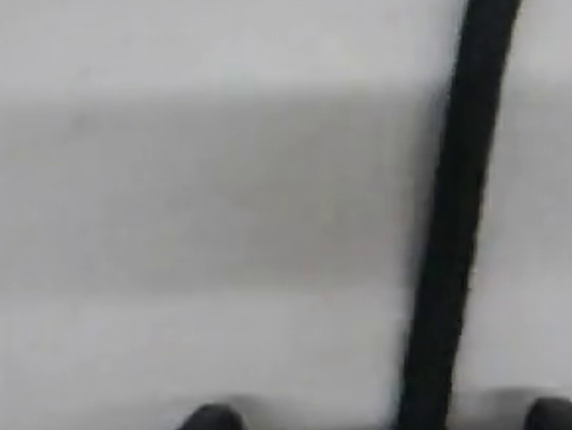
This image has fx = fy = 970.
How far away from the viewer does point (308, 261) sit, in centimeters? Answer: 12.4 centimeters.
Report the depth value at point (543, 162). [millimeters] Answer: 123 millimeters.
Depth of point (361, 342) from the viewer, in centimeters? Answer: 12.3 centimeters.
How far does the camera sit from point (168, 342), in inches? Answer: 4.9 inches.
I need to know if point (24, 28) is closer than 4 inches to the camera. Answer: No.
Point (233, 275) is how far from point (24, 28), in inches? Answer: 1.6 inches.
